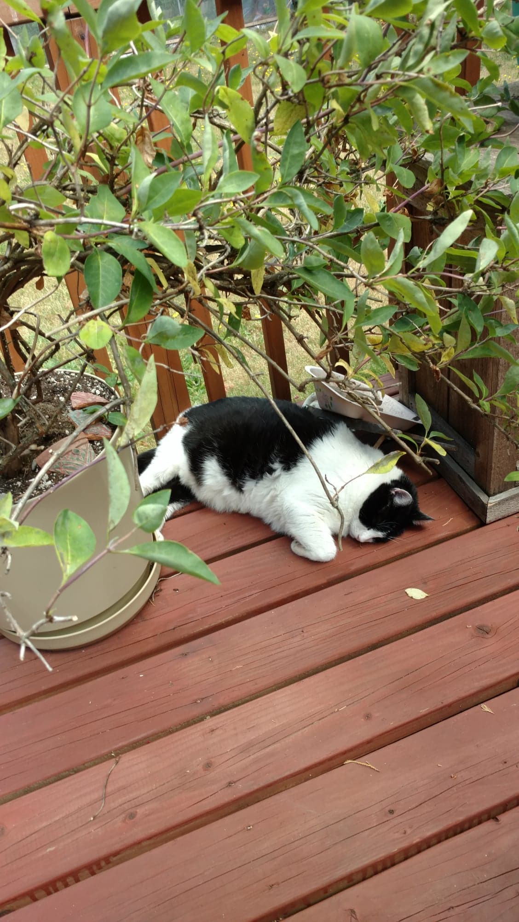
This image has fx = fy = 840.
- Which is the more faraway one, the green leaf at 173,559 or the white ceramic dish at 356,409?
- The farther one is the white ceramic dish.
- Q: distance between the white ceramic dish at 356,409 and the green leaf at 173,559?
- Estimated: 0.80 metres.
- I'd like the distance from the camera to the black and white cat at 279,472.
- Its depth is about 1.31 metres.
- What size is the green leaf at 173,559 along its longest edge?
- 0.07 metres, roughly.
